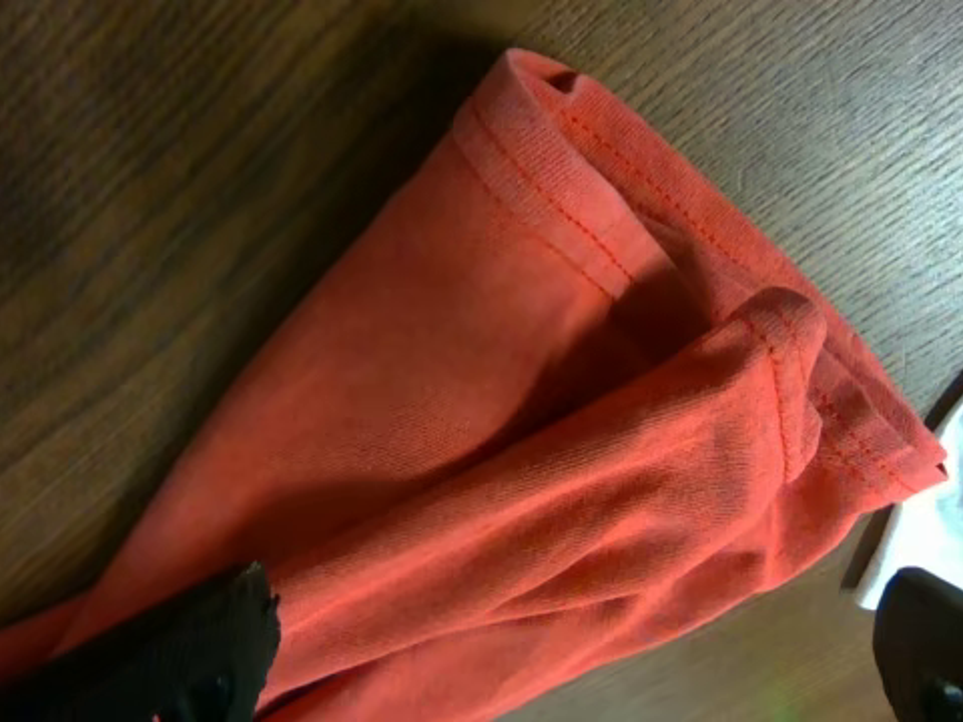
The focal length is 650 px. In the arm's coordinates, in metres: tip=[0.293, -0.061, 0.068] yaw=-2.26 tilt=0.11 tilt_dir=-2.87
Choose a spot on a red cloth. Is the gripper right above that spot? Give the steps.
Red cloth: pixel (566, 424)
Spot straight below the gripper: (554, 393)
Error right in the picture ≈ 0.002 m
Error up in the picture ≈ -0.004 m
Picture right, in the arm's axes = (cos(yaw), sin(yaw)) = (cos(-2.26), sin(-2.26)) = (-0.636, -0.772)
Picture up, in the arm's axes = (-sin(yaw), cos(yaw)) = (0.772, -0.636)
Move = error right × picture right + error up × picture up = 0.002 × (-0.636, -0.772) + (-0.004) × (0.772, -0.636) = (-0.004, 0.001) m
New position = tip + move = (0.293, -0.061) + (-0.004, 0.001) = (0.289, -0.060) m
Length of the move = √((-0.004)² + 0.001²) = 0.004 m
Lined up (within 0.02 m)? 0.004 < 0.02, so yes
